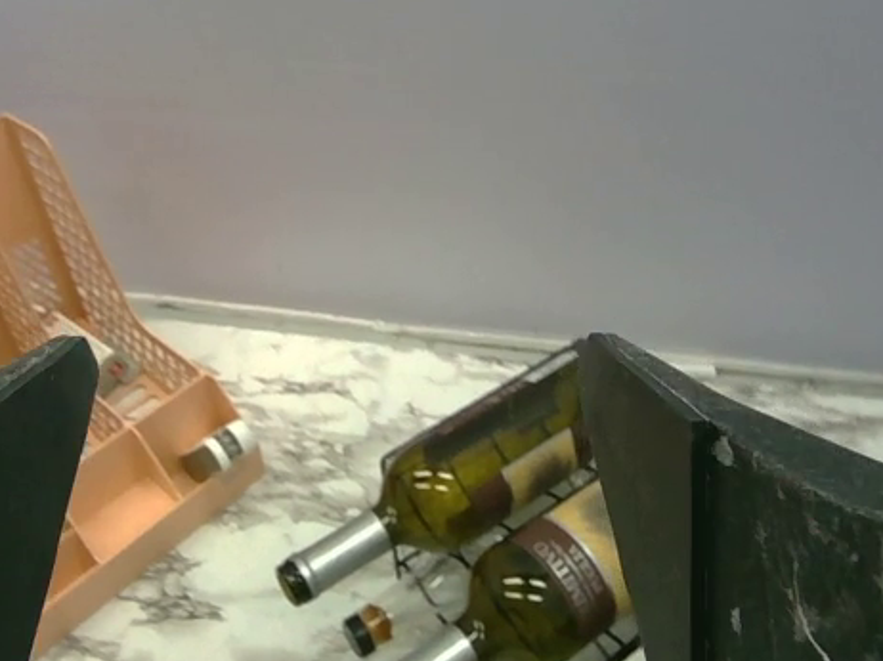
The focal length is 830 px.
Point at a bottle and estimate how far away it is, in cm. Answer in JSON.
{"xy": [450, 490], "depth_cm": 52.2}
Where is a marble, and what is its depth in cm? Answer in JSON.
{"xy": [203, 635], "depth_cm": 63.4}
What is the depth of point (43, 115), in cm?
87.0
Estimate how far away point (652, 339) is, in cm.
83.9
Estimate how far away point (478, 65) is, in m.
0.711
